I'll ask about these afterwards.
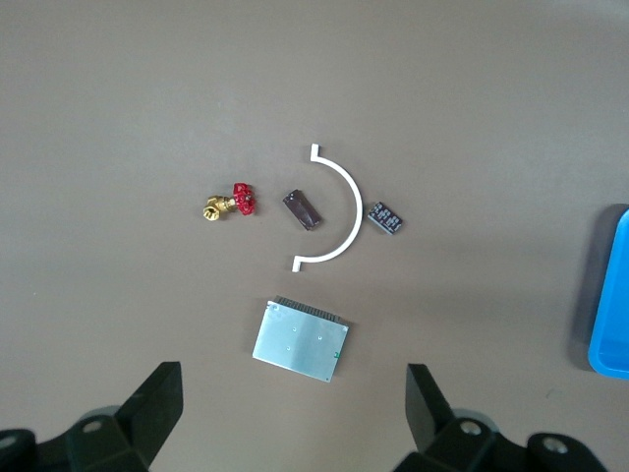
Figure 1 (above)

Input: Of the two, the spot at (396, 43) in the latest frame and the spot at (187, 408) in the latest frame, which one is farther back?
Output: The spot at (187, 408) in the latest frame.
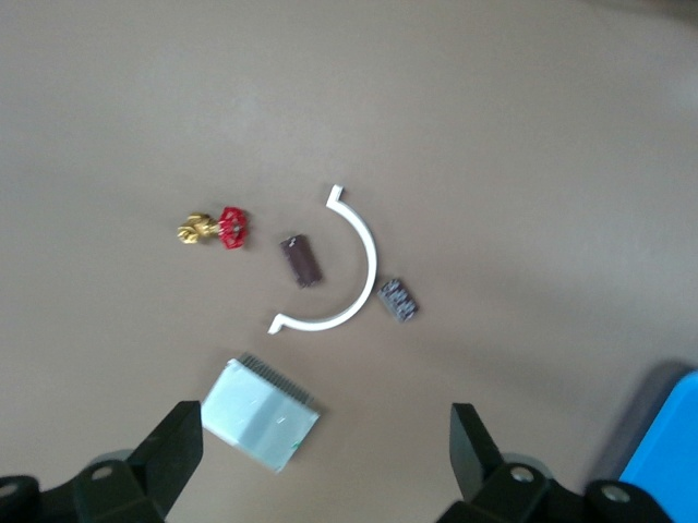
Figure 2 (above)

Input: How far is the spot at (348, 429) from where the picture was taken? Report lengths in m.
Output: 0.560 metres.
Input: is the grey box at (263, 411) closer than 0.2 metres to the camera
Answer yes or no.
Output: No.
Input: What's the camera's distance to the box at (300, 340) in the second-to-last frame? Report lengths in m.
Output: 0.592 metres.
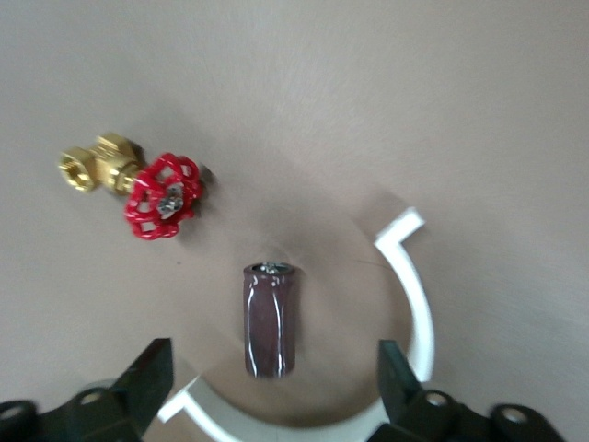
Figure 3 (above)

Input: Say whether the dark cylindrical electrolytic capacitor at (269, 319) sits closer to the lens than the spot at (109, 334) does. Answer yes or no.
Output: Yes.
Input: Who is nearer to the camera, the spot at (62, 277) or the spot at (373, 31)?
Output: The spot at (373, 31).
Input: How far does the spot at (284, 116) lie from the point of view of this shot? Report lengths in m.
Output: 0.206 metres.
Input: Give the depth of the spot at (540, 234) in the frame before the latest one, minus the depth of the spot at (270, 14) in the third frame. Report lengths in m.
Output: 0.299 metres.
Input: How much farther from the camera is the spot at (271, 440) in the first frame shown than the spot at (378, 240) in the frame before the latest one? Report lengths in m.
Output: 0.141 metres.
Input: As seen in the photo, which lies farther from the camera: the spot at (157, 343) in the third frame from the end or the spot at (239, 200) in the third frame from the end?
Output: The spot at (157, 343) in the third frame from the end.
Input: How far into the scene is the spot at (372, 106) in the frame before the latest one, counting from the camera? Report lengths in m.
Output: 0.495 metres.
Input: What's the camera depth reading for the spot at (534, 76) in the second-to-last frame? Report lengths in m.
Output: 0.473 metres.
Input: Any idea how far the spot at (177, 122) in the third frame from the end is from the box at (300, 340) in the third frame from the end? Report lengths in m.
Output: 0.395 metres.
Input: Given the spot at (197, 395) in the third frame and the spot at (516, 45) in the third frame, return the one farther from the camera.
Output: The spot at (197, 395) in the third frame.
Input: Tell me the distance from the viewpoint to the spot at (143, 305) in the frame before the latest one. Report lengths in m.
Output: 0.561 metres.
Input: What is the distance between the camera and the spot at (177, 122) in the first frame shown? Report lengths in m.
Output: 0.601 metres.
